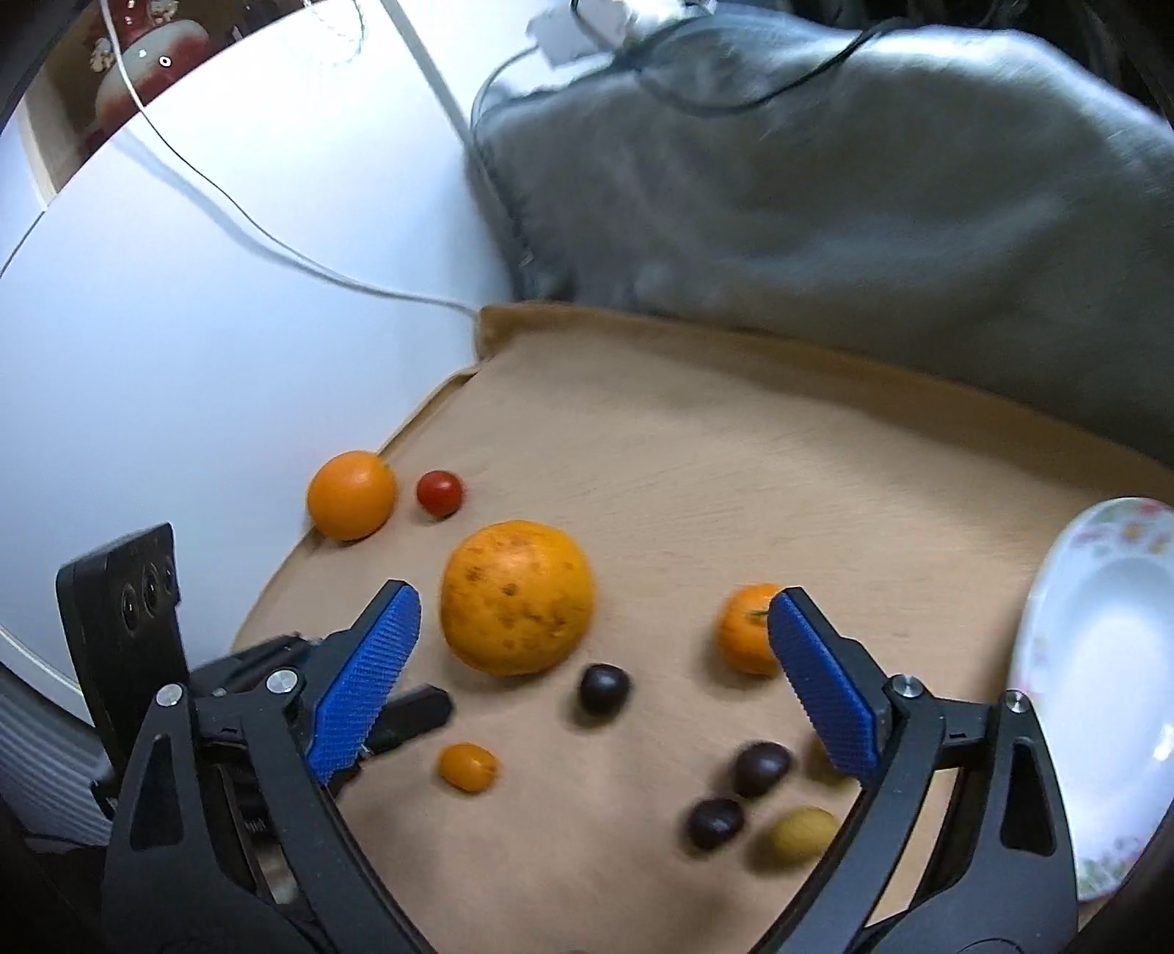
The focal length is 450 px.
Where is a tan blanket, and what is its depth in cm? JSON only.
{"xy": [703, 461], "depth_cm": 24.8}
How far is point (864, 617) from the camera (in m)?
0.162
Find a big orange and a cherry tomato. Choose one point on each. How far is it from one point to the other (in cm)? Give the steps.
Big orange: at (352, 488), depth: about 29.6 cm
Cherry tomato: at (438, 492), depth: about 28.7 cm
Gap across the image: about 7.2 cm
Depth gap = 29.6 - 28.7 = 0.9 cm
Straight-line distance = sqrt(gap across the image^2 + depth gap^2) = sqrt(7.2^2 + 0.9^2) = 7.3 cm
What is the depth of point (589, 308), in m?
0.344
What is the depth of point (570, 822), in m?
0.150
